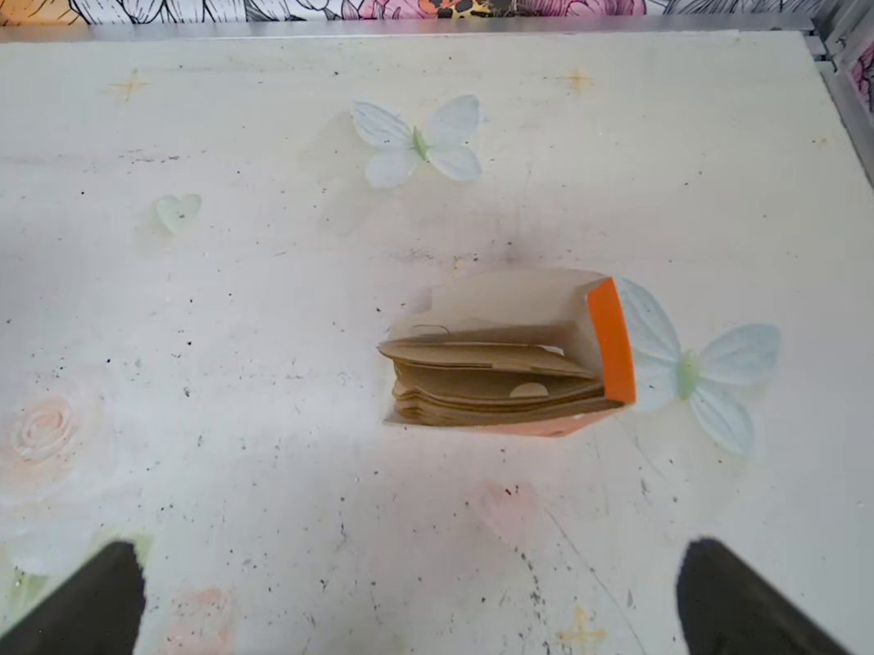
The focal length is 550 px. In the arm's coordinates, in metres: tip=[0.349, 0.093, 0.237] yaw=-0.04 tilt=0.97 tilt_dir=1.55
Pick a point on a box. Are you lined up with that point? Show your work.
Box: pixel (613, 343)
Going straight down, the gripper lands at: (420, 577)
Error right in the image ≈ 0.088 m
Error up in the image ≈ 0.083 m
Image right, in the arm's axes = (cos(yaw), sin(yaw)) = (cos(-0.04), sin(-0.04)) = (0.999, -0.040)
Image up, in the arm's axes = (-sin(yaw), cos(yaw)) = (0.040, 0.999)
Move = error right * image right + error up * image up = 0.088 * (0.999, -0.040) + 0.083 * (0.040, 0.999) = (0.091, 0.079) m
Target = tip + move = (0.349, 0.093) + (0.091, 0.079) = (0.440, 0.172) m
Distance to move = sqrt(0.091^2 + 0.079^2) = 0.121 m
Lined up (within 0.02 m)? 0.121 >= 0.02, so no
